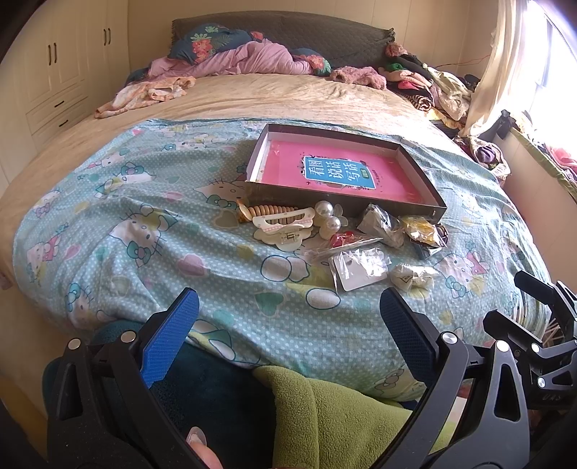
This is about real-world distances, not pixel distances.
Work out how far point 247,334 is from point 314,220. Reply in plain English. Taking depth into account, point 247,334 and point 314,220 are 6.0 inches apart.
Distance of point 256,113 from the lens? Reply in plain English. From where the picture was taken, point 256,113 is about 22.4 inches away.
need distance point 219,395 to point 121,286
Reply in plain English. In the real scene, point 219,395 and point 121,286 are separated by 6.3 inches, point to point.
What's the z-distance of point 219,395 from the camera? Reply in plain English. In camera coordinates, point 219,395 has a depth of 5.5 inches.
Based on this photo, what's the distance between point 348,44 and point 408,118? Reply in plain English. Between point 348,44 and point 408,118, the distance is 51.9 inches.
